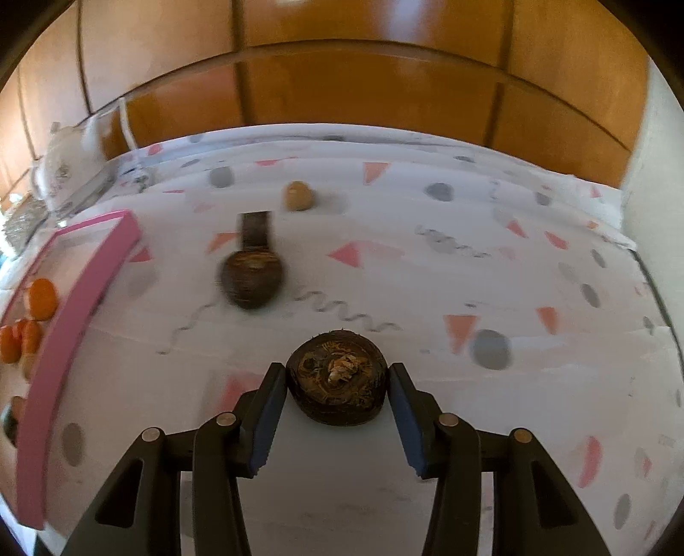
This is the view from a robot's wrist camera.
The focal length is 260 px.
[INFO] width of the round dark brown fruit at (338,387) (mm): 43
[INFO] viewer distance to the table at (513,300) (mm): 165
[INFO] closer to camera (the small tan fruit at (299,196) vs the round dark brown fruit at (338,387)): round dark brown fruit
